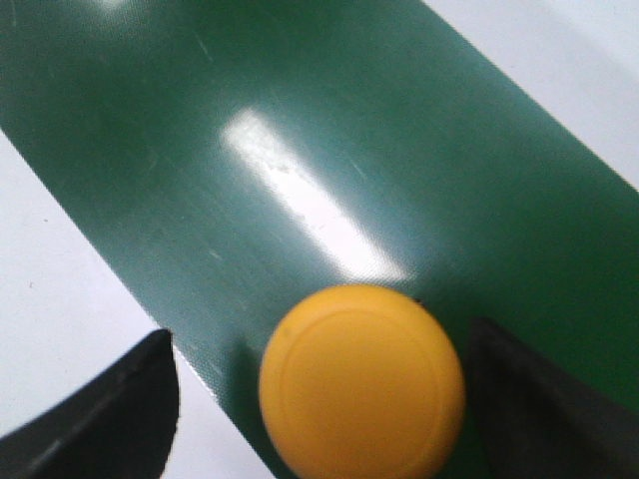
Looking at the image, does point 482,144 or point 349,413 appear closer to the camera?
point 349,413

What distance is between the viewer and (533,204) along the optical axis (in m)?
0.156

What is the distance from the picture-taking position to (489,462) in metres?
0.105

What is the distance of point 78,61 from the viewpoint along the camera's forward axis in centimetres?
17.6

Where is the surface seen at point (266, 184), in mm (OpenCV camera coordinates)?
(-19, -15, 165)

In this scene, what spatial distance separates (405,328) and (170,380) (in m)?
0.052

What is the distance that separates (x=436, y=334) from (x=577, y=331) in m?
0.069

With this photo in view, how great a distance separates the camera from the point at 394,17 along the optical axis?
167 millimetres

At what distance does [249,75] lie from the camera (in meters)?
0.169

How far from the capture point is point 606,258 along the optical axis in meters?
0.151

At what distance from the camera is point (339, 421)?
0.102 metres

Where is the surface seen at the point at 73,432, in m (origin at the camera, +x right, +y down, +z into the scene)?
(-0.037, 0.030, 0.073)

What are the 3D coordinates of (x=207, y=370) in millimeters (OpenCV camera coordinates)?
(-38, 46, 161)

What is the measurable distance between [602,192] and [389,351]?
0.095 m

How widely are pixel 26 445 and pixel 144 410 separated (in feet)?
0.084

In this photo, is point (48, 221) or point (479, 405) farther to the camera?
point (48, 221)

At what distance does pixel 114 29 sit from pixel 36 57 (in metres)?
0.031

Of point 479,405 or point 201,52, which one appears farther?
point 201,52

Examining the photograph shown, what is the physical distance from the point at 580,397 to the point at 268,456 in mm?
108

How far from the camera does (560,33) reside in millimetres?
228

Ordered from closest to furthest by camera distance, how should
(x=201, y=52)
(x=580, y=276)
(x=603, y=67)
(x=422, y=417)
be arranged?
(x=422, y=417) < (x=580, y=276) < (x=201, y=52) < (x=603, y=67)

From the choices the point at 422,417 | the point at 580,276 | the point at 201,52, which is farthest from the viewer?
the point at 201,52

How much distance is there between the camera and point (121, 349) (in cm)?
22.9
